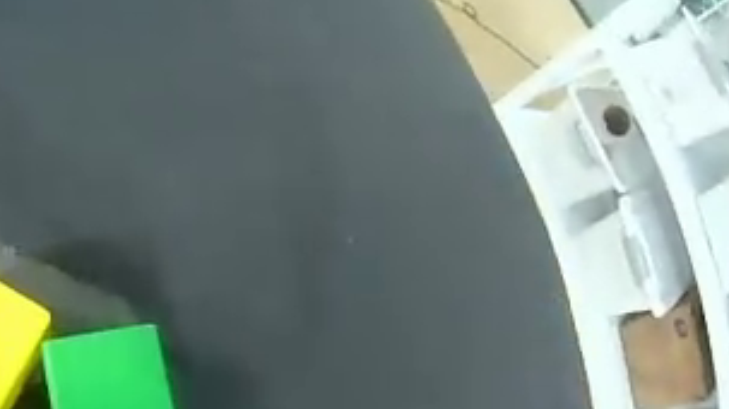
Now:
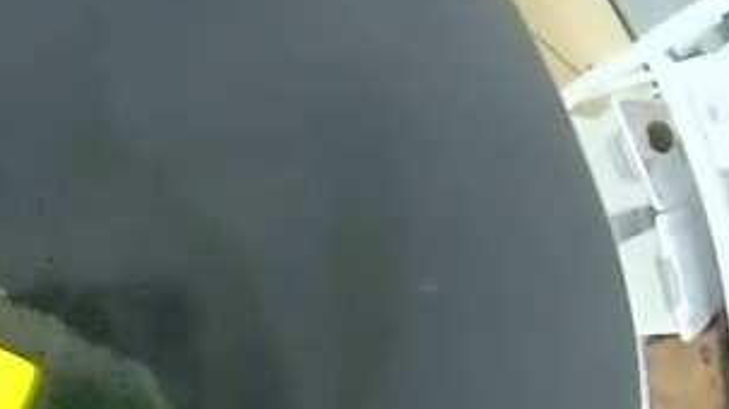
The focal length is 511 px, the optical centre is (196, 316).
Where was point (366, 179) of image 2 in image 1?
[299, 156]
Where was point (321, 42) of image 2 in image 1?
[259, 51]
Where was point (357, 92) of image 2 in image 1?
[290, 89]
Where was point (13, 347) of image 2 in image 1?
[27, 292]
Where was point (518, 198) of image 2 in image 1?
[437, 166]
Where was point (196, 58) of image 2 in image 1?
[158, 70]
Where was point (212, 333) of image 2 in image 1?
[181, 276]
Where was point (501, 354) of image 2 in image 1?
[428, 293]
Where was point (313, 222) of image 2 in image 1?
[257, 191]
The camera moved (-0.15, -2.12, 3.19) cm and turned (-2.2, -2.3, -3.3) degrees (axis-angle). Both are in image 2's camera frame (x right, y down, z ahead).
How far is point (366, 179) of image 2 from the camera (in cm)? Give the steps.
Match in image 1: (299, 156)
Lens distortion: too large to triangulate
Depth ≈ 13.2 cm
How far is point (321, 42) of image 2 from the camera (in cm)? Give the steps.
Match in image 1: (259, 51)
Lens distortion: too large to triangulate
Depth ≈ 13.7 cm
